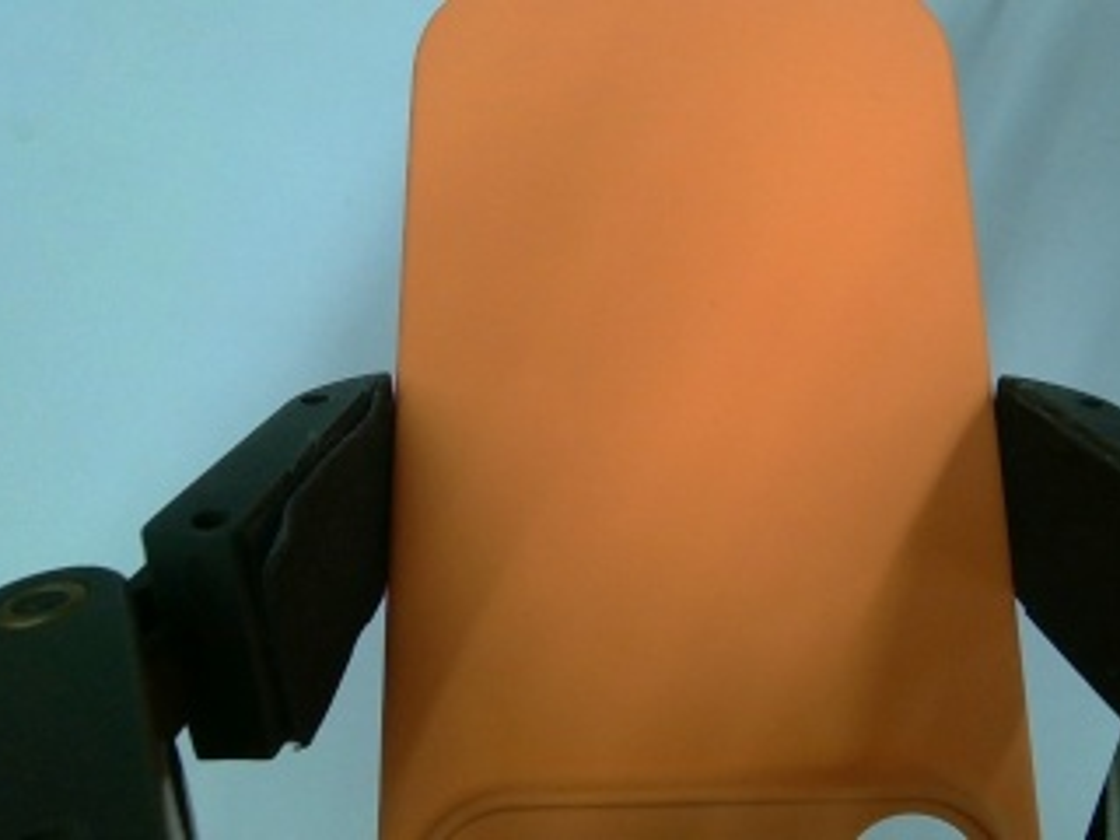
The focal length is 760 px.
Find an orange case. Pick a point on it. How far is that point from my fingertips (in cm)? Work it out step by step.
Where the fingertips would meet: pixel (712, 463), depth: about 11.2 cm
Orange case: pixel (701, 652), depth: about 8.0 cm
Ahead = object depth - fingertip depth = 8.0 - 11.2 = -3.2 cm
Right of the fingertips: about -0.4 cm
Down from the fingertips: about 1.8 cm
Distance = sqrt(ahead^2 + right^2 + down^2) = sqrt((-3.2)^2 + (-0.4)^2 + 1.8^2) = 3.7 cm
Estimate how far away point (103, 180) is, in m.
0.217
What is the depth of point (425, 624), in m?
0.080
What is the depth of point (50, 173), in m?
0.217
